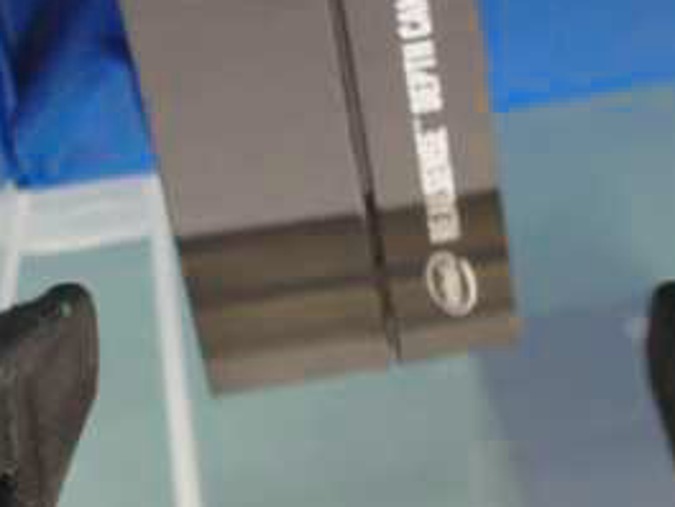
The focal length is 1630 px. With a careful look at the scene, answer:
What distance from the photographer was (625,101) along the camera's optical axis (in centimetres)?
35.0

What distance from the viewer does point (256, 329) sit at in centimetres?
26.7

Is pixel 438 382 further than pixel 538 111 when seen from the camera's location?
No

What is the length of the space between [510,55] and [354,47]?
0.338 feet

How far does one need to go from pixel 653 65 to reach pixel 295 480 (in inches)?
5.24

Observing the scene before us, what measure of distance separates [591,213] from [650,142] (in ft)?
0.09

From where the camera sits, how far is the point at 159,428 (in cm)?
28.4

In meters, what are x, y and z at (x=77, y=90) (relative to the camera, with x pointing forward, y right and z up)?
(0.332, -0.053, 0.033)

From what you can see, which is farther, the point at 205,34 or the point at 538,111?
the point at 538,111

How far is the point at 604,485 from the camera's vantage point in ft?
0.85

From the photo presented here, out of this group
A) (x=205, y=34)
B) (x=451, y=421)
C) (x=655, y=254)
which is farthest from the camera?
(x=655, y=254)

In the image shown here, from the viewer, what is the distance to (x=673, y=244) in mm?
318

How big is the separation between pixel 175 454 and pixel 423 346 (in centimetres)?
4.6

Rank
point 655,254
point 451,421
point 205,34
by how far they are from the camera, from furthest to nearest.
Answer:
point 655,254 > point 451,421 > point 205,34

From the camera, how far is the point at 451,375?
0.950 ft

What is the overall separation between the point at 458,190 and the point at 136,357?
0.255 ft

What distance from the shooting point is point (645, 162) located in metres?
0.34

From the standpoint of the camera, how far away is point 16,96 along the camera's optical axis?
1.085 feet

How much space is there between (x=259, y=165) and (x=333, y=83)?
0.02 m

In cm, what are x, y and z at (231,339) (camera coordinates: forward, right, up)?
(26.8, -1.7, -1.4)

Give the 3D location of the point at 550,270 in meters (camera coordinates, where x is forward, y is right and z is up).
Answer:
(0.313, 0.041, -0.003)

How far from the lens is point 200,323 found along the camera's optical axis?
10.46 inches

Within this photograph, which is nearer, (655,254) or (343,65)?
(343,65)
